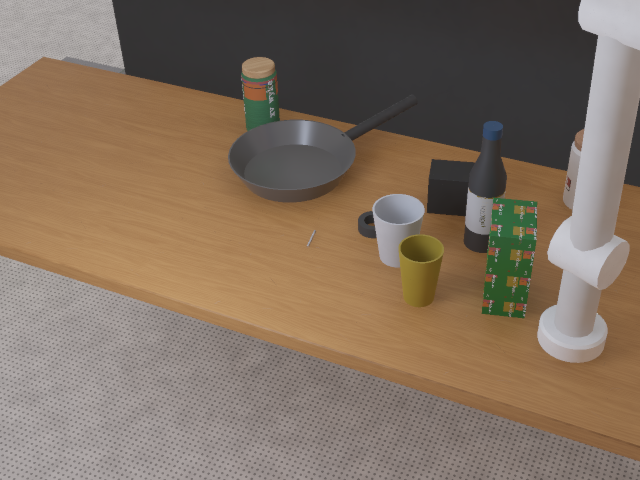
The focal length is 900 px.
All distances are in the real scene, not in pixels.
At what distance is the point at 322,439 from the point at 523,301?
1.148 meters

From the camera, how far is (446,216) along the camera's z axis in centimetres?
160.4

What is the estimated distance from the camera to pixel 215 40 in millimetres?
2265

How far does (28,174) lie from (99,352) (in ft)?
3.389

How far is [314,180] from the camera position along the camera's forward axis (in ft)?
5.564

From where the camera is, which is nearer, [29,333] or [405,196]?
[405,196]

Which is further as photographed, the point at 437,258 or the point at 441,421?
the point at 441,421

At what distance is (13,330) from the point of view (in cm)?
275.3

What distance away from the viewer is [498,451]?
234.5cm

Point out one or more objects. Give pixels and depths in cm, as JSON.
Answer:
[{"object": "cup", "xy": [420, 273], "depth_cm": 136.9}, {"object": "jar", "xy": [260, 92], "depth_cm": 175.7}]

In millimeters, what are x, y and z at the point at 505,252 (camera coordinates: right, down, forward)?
(272, 18, 1323)

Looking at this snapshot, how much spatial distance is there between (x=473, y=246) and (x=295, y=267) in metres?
0.301

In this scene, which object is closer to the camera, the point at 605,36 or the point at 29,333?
the point at 605,36

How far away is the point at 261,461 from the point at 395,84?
1020mm

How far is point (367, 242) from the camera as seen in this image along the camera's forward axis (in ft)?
5.097

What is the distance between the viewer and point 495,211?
1353 mm

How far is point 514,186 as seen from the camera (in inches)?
65.68

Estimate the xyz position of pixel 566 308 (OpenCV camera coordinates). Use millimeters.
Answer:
(352, 98, 1290)
